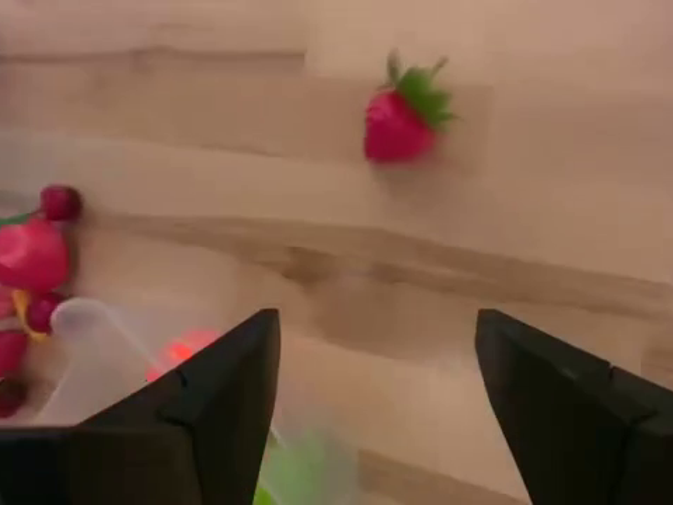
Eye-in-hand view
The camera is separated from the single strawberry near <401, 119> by one hundred ninety-eight millimetres.
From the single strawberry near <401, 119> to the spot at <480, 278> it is seventy-nine millimetres.
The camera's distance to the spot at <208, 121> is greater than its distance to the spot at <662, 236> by eighty millimetres.
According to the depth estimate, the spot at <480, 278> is two hundred five millimetres from the camera.
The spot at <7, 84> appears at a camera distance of three hundred twenty-five millimetres.
